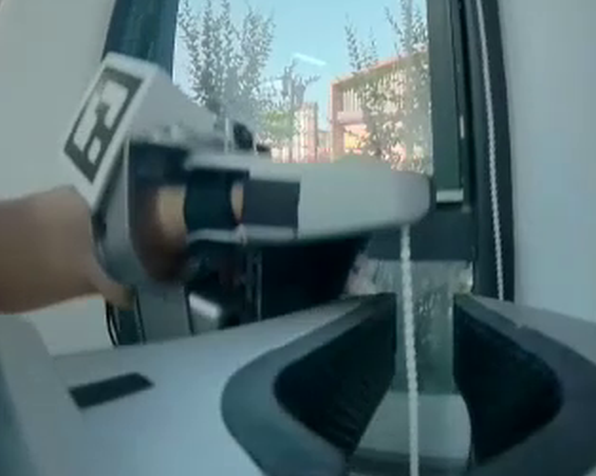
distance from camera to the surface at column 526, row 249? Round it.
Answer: 0.20 meters
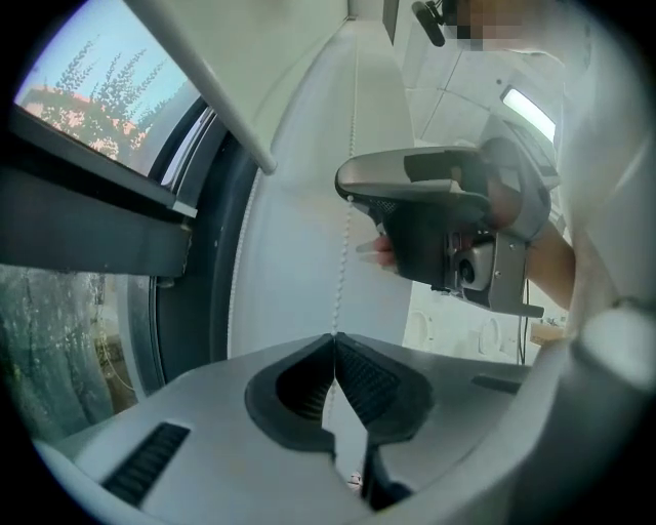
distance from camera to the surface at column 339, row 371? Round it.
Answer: 0.10 meters
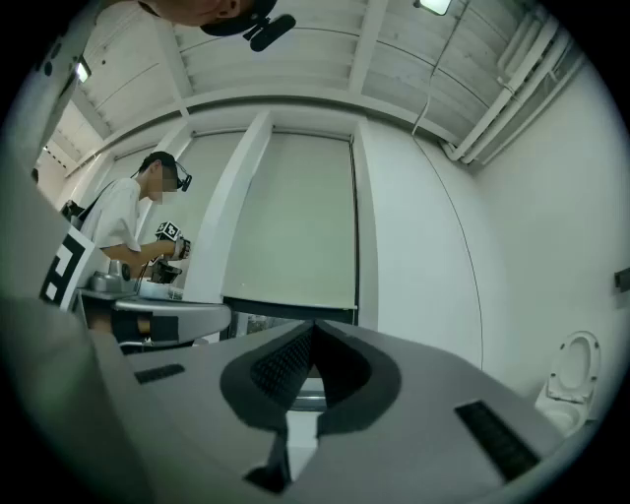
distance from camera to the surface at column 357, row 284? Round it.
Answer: 0.82 meters
